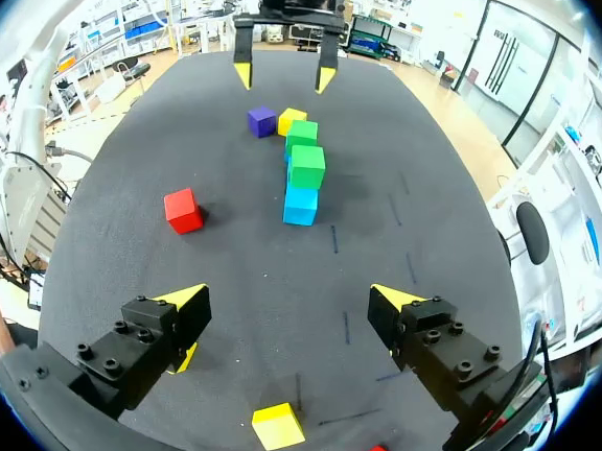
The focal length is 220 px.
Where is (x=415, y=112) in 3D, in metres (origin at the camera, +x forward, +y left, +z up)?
(0.402, -0.261, 0.251)

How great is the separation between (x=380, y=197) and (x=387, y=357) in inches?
7.19

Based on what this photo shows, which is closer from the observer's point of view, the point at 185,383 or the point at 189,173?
the point at 185,383

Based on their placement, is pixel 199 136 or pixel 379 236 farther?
pixel 199 136

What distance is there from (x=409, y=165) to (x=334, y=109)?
0.539 ft

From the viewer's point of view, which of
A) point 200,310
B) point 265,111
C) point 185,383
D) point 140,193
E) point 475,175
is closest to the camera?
point 200,310

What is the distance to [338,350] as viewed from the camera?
0.17m

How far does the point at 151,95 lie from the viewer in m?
0.34

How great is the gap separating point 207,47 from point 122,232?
290.2cm

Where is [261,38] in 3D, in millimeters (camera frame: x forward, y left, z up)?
(2681, 654, 3148)

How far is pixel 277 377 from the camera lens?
0.15 m

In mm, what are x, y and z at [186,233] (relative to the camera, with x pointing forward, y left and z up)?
(205, 117, -9)

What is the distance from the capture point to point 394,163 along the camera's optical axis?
296mm

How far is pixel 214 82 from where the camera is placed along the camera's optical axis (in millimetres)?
369

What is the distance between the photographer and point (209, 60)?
0.45 meters

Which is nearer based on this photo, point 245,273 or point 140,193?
point 245,273

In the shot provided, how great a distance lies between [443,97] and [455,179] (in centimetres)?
357.5

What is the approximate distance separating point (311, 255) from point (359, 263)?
48 millimetres

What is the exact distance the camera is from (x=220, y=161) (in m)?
0.26

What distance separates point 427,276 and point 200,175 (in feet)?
0.95

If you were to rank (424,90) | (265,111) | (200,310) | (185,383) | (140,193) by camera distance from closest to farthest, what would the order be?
1. (200,310)
2. (185,383)
3. (140,193)
4. (265,111)
5. (424,90)

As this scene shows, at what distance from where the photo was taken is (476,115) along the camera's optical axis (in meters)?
2.53

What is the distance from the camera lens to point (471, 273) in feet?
0.72
